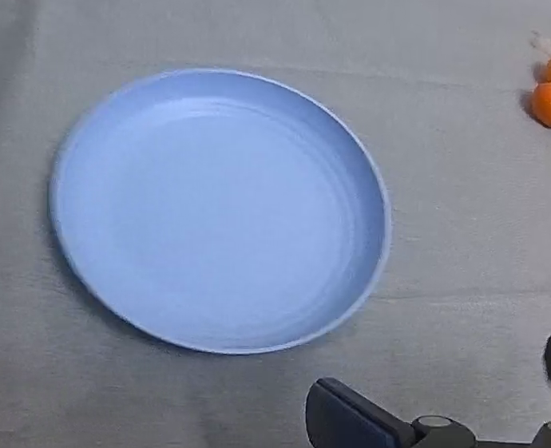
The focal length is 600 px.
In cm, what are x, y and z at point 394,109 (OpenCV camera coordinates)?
(9.3, -8.6, 44.6)

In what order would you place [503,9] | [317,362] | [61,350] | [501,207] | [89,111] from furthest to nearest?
[503,9] → [501,207] → [89,111] → [317,362] → [61,350]

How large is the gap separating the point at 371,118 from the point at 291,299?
16.9 centimetres

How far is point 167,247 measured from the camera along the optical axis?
1.108ft

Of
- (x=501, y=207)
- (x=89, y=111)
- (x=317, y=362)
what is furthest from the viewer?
(x=501, y=207)

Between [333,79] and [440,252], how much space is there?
0.16 metres

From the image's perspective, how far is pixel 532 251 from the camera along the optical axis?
402 millimetres

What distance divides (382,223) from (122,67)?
0.701 ft

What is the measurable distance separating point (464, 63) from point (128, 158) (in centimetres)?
30.8

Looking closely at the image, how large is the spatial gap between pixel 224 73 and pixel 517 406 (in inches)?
11.32

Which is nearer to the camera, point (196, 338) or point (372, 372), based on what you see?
point (196, 338)

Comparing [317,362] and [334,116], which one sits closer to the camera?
[317,362]

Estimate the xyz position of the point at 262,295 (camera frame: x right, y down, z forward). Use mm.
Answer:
(-7, 40, 335)

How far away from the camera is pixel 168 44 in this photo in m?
0.44

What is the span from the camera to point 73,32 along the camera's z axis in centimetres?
41.9

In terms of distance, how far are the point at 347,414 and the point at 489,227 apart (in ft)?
1.03

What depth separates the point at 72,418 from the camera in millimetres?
276

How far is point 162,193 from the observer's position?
35.5cm

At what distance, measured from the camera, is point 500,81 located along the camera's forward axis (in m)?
0.49

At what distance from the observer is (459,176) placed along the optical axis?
1.391ft

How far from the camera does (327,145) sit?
0.39 m

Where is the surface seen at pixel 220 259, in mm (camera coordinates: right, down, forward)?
(-31, 21, 341)

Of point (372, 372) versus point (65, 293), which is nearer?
point (65, 293)
